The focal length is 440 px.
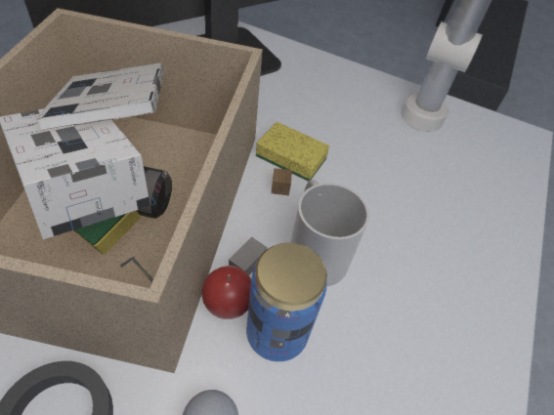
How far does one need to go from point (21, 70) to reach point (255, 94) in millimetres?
306

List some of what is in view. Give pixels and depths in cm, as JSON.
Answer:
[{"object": "block", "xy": [281, 182], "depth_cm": 65.5}, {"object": "sponge", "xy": [292, 150], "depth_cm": 69.5}, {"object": "jar", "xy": [284, 301], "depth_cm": 40.5}]

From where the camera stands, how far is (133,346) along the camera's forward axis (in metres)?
0.454

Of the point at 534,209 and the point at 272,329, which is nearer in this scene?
the point at 272,329

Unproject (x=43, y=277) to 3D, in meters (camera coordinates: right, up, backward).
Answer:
(-0.193, -0.058, -0.370)

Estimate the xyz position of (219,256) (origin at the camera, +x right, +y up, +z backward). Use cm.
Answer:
(-7.8, -6.6, -59.7)

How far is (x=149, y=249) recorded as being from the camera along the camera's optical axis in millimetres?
590

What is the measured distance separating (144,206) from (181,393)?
0.206 metres

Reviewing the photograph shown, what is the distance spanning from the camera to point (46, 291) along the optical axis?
1.280 feet

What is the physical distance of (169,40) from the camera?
623mm

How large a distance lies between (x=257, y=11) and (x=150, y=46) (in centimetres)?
182.6

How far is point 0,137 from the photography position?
1.836 feet

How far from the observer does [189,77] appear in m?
0.665

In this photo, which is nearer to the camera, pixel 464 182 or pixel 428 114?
pixel 464 182

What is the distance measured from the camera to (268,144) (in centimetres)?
69.9

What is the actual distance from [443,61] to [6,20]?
206.8 cm

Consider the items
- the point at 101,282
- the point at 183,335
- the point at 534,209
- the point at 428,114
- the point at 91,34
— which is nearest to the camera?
the point at 101,282

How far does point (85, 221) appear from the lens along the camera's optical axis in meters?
0.438
